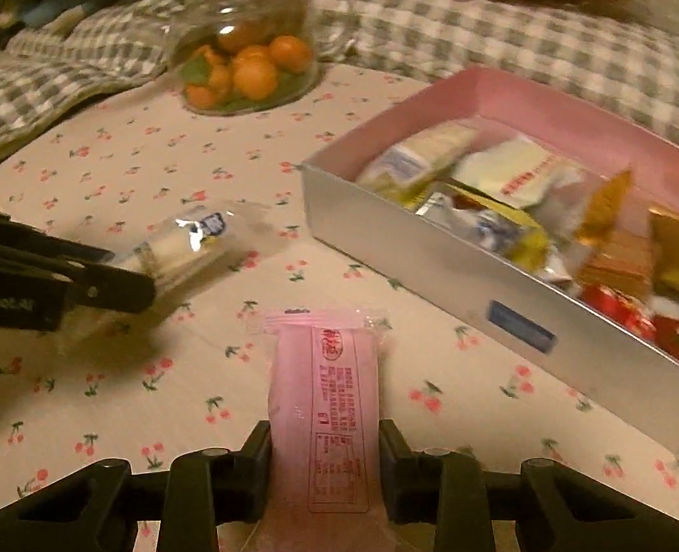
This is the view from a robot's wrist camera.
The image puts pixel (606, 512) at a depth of 6 cm.
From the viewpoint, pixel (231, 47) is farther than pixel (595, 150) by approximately 6 cm.
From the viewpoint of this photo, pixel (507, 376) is 19 cm away.
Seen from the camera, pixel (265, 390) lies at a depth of 20 cm.
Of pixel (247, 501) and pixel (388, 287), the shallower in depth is pixel (247, 501).
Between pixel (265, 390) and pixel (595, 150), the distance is 28 cm.
